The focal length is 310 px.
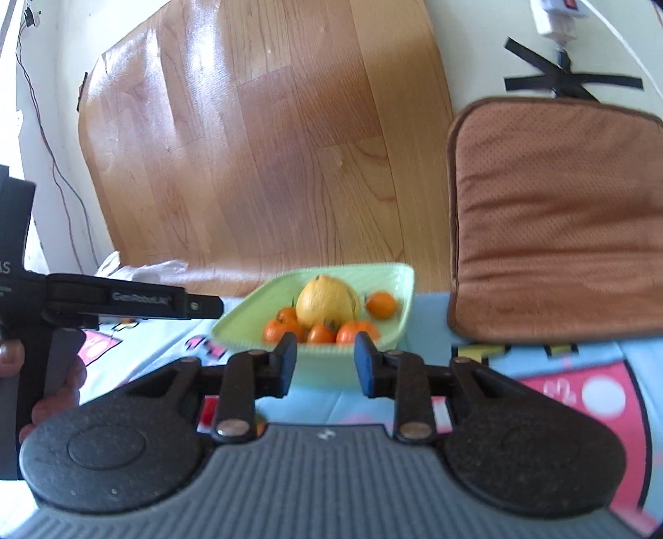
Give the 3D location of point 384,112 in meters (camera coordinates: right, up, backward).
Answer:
(0.072, 0.178, -0.325)

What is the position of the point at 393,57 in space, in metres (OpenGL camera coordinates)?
(0.079, 0.232, -0.282)

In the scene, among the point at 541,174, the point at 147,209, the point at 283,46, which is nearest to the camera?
the point at 541,174

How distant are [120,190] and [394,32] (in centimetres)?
60.1

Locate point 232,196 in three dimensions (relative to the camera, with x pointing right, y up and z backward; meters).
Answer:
(-0.138, 0.106, -0.453)

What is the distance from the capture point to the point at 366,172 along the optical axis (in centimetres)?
37.7

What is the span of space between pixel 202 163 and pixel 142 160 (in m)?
0.17

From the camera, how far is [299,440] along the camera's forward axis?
0.05m

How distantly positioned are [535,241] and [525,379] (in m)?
0.20

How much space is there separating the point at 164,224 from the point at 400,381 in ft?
1.91

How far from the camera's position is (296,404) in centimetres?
22.8

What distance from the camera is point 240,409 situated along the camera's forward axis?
63 mm

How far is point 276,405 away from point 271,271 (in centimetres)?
28.4

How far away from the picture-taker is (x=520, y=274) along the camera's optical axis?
32.3 cm

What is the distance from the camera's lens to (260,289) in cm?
35.1

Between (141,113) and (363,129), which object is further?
(141,113)

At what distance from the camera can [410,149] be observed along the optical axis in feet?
1.13

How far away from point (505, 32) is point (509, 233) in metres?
0.25

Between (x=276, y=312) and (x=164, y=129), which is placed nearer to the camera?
(x=276, y=312)

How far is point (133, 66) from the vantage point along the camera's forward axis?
0.41 meters

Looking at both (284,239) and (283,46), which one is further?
(284,239)

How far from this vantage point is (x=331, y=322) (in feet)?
0.94

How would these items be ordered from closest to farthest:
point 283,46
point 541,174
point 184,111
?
point 541,174 < point 283,46 < point 184,111
